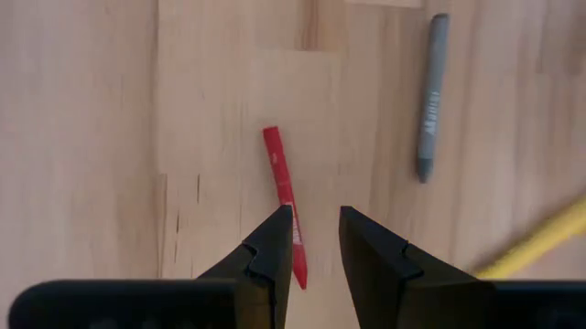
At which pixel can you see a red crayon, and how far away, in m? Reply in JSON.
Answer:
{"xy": [282, 176], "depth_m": 0.152}

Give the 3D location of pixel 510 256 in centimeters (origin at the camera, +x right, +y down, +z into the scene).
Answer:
(12.3, 5.1, 16.7)

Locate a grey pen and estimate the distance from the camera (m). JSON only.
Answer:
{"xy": [430, 96], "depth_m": 0.158}

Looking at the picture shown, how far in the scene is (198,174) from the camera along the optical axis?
15.1cm

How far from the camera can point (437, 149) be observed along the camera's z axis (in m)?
0.161

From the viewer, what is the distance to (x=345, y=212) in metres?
0.100

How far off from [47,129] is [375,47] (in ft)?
0.553

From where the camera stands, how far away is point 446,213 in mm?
164

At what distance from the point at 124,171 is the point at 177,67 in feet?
0.191

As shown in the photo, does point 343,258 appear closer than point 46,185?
Yes

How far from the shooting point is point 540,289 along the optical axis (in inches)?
1.42

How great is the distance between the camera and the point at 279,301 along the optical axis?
0.068 m

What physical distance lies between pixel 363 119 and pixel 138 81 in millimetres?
114

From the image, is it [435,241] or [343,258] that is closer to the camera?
[343,258]

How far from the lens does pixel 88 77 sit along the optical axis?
0.471 feet

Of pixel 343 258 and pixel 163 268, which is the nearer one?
pixel 343 258

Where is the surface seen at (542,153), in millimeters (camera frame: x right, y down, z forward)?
(141, -8, 166)

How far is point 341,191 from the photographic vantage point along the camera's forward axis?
158mm

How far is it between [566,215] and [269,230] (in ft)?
0.604
